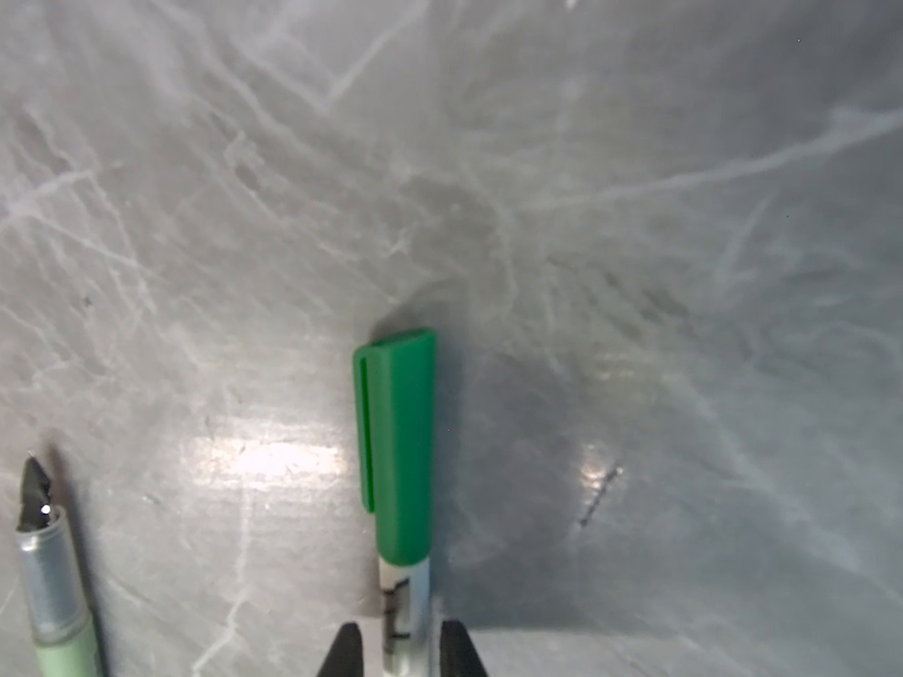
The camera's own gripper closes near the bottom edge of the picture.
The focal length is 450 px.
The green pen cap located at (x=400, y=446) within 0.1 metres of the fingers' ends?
Yes
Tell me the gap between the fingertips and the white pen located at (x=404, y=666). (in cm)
0.4
